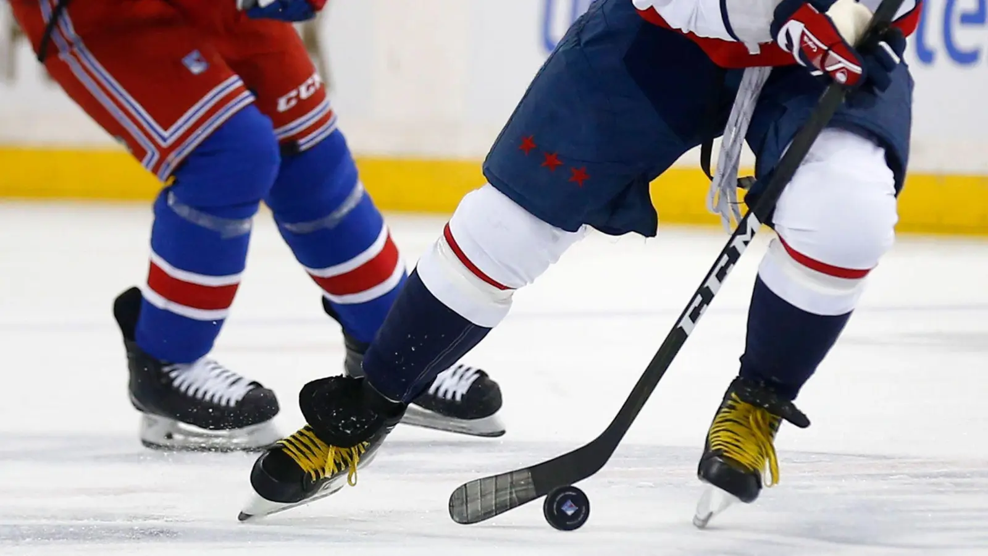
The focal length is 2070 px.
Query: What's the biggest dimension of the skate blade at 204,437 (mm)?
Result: 263
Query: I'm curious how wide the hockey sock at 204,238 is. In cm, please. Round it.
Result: 18
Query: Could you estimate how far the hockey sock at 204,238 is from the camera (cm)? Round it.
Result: 383
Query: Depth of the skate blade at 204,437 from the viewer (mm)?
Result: 3962
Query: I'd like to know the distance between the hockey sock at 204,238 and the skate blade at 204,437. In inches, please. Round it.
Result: 16
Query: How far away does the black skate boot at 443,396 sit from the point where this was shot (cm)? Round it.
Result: 399
